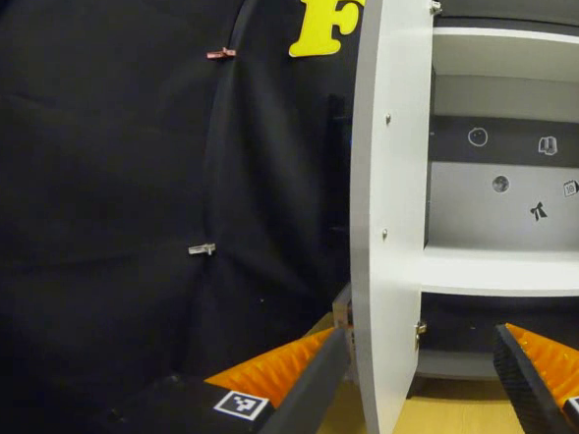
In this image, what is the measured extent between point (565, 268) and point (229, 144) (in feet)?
3.356

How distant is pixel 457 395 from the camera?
1.678ft

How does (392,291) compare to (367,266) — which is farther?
(392,291)

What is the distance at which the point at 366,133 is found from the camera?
0.197 meters

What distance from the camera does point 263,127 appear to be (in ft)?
3.263

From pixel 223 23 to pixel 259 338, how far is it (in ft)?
4.332

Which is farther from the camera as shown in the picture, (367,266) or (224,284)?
(224,284)

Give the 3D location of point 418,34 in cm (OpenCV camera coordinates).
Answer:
(12.8, -23.8, 28.1)

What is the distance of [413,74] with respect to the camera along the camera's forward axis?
27.9 cm

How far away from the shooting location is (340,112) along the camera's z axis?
91.0cm

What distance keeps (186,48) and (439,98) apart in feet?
2.616

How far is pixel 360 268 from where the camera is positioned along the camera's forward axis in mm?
219

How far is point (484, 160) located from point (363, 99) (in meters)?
0.557

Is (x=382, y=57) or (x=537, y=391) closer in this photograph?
(x=537, y=391)

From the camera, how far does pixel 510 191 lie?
575 millimetres

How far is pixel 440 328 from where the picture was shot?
1.946 ft

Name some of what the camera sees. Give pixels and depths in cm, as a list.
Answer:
- white cabinet (540, 273): 40.3 cm

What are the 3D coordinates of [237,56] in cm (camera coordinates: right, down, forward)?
(-24.0, -61.7, 99.3)
